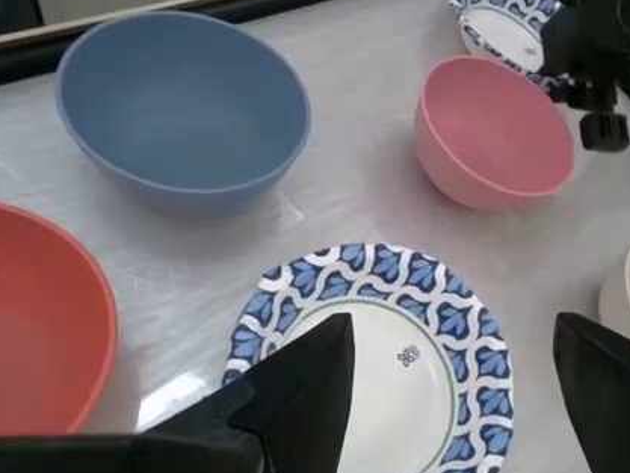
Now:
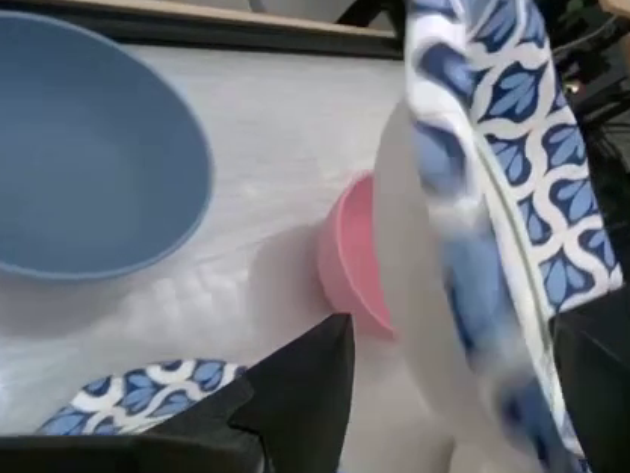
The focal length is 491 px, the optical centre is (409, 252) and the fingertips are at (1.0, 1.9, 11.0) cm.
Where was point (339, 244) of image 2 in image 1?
[431, 128]
